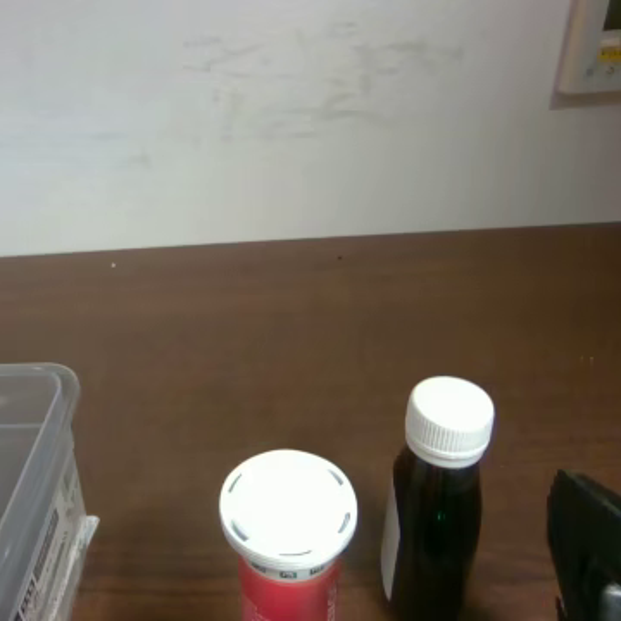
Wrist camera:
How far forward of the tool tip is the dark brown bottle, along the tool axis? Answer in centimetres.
8.9
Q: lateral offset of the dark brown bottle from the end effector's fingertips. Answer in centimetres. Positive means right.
+7.5
